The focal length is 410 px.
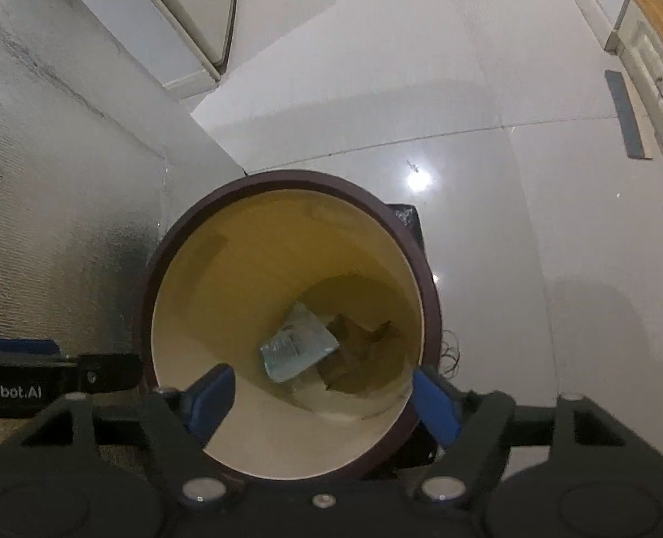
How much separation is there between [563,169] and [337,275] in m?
0.59

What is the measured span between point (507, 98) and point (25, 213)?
923 millimetres

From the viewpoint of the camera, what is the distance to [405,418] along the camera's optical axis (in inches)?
10.11

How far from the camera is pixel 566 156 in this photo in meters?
0.76

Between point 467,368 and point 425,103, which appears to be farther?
point 425,103

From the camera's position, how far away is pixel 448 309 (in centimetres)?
75.8

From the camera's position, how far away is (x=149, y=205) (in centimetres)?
50.2

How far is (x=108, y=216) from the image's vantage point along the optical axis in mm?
423

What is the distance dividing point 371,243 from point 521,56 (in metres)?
0.81

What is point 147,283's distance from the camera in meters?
0.33

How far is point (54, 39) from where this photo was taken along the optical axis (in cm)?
33.1

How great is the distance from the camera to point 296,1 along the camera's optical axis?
3.414 ft

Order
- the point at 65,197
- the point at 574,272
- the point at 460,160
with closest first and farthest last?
the point at 65,197, the point at 574,272, the point at 460,160

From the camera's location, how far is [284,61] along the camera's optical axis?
99.1 centimetres

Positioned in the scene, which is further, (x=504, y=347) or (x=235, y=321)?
(x=504, y=347)

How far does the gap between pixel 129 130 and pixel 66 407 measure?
493 mm

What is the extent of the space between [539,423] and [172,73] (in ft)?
3.77

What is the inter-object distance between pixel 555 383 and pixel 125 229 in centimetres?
76.0

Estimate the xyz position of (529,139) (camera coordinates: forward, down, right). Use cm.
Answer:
(78.5, -28.3, 43.2)

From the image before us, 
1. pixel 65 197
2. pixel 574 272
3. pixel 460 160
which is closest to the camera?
pixel 65 197

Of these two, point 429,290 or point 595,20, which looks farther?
point 595,20

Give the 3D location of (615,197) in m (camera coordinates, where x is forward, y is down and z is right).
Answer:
(0.708, -0.153, 0.604)

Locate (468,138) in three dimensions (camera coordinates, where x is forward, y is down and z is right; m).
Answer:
(0.820, -0.283, 0.298)
